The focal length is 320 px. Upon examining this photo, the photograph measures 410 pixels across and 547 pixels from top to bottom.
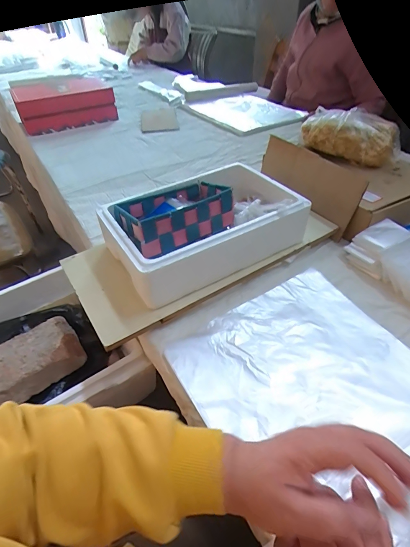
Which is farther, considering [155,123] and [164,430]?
[155,123]

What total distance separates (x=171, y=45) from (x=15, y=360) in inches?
67.86

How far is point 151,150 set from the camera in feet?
3.10

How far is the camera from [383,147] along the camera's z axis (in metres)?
0.66

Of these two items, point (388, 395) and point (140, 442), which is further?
point (388, 395)

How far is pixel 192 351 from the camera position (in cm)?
46.4

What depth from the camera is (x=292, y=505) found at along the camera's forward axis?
0.24 m

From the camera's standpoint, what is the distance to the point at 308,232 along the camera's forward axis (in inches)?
23.99

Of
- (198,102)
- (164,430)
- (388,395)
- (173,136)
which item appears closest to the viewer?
(164,430)

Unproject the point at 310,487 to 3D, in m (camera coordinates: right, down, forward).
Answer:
(0.080, 0.163, 0.245)

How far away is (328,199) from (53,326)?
56.1 cm

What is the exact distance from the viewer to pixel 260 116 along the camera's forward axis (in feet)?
3.63

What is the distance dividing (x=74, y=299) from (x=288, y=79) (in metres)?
1.15

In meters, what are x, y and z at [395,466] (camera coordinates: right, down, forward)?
(0.148, 0.150, 0.250)

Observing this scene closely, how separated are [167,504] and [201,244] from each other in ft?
1.05

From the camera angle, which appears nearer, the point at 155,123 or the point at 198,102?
the point at 155,123

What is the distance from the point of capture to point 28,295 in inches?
26.98

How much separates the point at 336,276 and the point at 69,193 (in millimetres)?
658

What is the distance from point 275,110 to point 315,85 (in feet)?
0.49

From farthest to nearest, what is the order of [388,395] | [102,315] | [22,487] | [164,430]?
[102,315] > [388,395] > [164,430] > [22,487]

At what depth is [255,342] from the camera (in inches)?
18.76

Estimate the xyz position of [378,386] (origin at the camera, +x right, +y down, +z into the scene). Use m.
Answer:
(0.226, 0.147, 0.420)

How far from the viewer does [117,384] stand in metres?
0.53
